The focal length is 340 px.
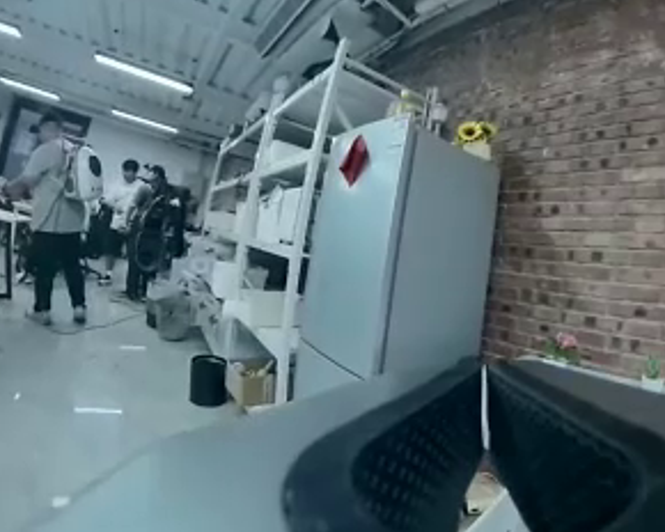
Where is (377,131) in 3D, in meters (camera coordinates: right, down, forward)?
(0.139, -0.475, 1.197)

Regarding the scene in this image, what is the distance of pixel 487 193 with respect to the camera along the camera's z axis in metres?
1.292

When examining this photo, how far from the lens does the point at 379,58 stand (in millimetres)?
2538

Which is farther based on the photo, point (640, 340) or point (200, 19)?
point (200, 19)

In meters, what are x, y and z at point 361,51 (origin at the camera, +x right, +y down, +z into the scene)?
(0.122, -1.705, 2.527)

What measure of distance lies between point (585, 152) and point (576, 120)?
0.157 metres

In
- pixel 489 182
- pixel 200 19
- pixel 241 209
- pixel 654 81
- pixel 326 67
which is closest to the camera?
pixel 654 81

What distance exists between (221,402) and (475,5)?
3.030m

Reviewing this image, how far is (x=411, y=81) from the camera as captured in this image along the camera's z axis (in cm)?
213.3

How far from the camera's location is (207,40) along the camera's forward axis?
3705 mm

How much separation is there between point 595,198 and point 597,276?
29.6 cm

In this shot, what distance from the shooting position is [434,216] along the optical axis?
1.171m

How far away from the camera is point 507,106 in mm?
1378

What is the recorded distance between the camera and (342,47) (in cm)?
150.5

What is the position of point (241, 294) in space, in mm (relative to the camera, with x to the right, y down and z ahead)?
(-506, 164, 2110)

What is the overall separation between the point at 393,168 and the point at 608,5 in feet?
4.008

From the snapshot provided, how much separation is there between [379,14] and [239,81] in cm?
335.6

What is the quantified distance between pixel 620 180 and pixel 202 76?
5.610 m

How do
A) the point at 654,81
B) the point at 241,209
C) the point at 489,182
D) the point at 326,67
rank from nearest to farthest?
the point at 654,81 → the point at 489,182 → the point at 326,67 → the point at 241,209

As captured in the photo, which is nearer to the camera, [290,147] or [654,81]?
[654,81]

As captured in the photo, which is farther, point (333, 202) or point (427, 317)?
point (333, 202)

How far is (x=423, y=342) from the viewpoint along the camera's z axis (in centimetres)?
122.2

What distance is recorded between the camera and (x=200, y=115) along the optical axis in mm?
5550
